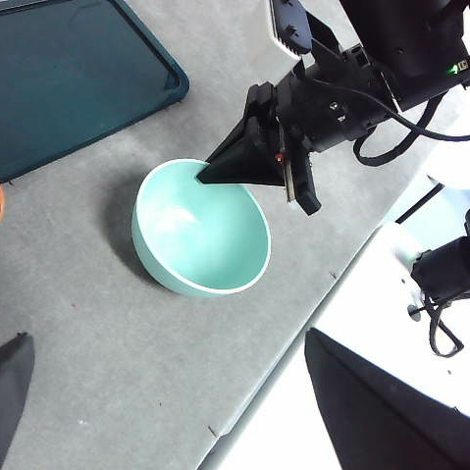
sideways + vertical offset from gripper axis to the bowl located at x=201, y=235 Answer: To center the bowl located at x=201, y=235 on the tool axis, the gripper moves 2.8 centimetres to the right and 7.5 centimetres down.
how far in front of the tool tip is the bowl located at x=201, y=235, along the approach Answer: In the gripper's forward direction, the gap from the tips to the bowl located at x=201, y=235 measures 28.7 centimetres.
